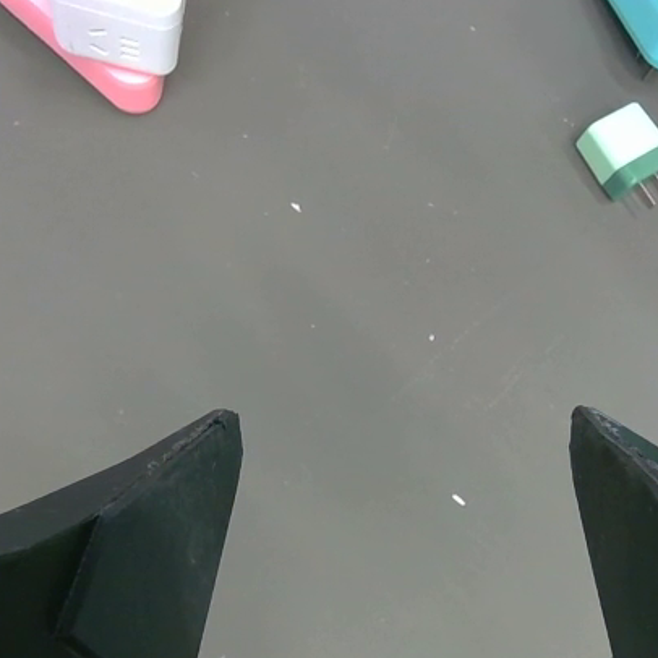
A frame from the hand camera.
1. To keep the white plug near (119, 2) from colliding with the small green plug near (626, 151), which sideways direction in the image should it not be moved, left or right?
Right.
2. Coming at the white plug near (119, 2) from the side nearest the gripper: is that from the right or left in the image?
Right.
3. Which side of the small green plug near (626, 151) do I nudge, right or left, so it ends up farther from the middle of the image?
Left.
